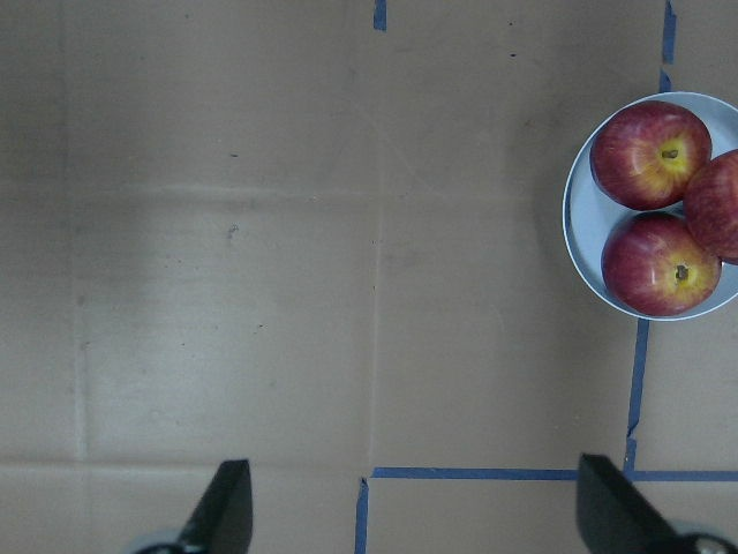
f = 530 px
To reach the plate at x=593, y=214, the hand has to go right.
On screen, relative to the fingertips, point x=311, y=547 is lower.
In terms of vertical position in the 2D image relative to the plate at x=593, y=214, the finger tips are further down.
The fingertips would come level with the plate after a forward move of 0.290 metres.
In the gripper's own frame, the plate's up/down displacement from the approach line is 0.084 metres up.
